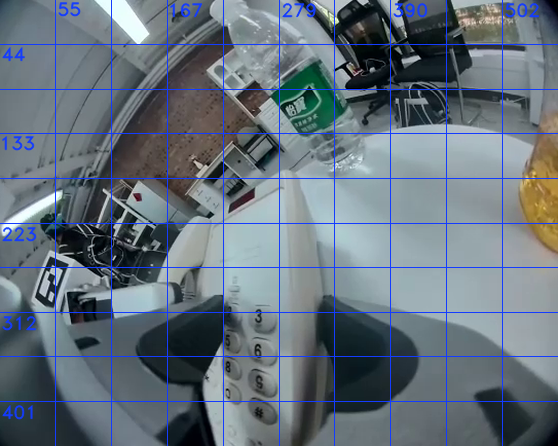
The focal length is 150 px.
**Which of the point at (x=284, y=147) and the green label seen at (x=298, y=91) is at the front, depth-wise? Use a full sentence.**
Of the point at (x=284, y=147) and the green label seen at (x=298, y=91), the one in front from the camera's view is the green label seen at (x=298, y=91).

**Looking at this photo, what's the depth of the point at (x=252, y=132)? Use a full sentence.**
Measured from the camera, the point at (x=252, y=132) is 2.62 m away.

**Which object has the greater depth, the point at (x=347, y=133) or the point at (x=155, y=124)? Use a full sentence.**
Looking at the point at (x=347, y=133) and the point at (x=155, y=124), the one further back is the point at (x=155, y=124).

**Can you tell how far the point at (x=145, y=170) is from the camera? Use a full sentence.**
The point at (x=145, y=170) is at a depth of 2.37 m.

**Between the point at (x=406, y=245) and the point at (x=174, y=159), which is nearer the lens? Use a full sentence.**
The point at (x=174, y=159) and the point at (x=406, y=245) differ in depth, and the closer of them is the point at (x=406, y=245).

